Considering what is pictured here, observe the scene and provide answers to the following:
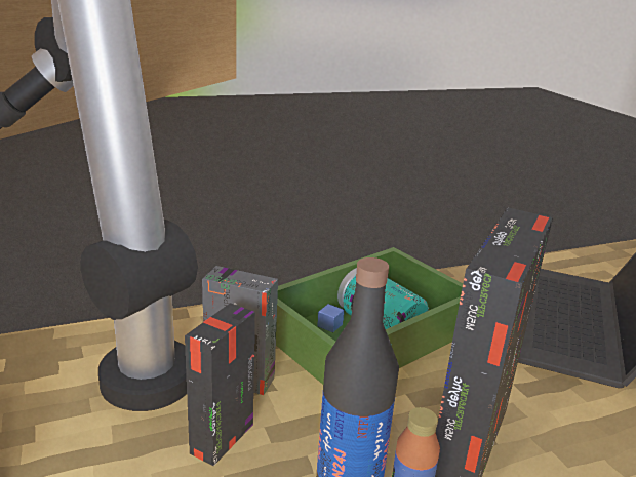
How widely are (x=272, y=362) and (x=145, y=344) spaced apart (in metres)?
0.179

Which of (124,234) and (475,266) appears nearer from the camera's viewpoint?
(475,266)

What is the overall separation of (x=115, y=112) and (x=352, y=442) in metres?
0.442

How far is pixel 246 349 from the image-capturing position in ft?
2.395

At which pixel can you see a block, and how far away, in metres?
(330,318), 0.990 metres

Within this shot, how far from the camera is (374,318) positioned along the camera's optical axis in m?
0.587

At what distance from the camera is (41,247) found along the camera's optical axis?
2.535 m

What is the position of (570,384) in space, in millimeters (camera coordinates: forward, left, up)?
(920, -380, -219)

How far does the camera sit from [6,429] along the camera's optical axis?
766 millimetres

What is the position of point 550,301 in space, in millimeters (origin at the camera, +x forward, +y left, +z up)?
(1117, -424, -114)

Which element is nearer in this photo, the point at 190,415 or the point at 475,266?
the point at 475,266

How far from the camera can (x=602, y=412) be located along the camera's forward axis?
864mm

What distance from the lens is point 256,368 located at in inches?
32.99

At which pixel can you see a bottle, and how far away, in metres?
(359, 388), 0.594 metres

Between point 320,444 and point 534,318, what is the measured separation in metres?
0.554

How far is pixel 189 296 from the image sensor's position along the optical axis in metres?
2.252

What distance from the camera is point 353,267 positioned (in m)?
1.068

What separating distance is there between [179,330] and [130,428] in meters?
0.224

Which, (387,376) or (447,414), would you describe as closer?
(387,376)

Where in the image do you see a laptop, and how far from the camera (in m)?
(588, 325), 1.048 m
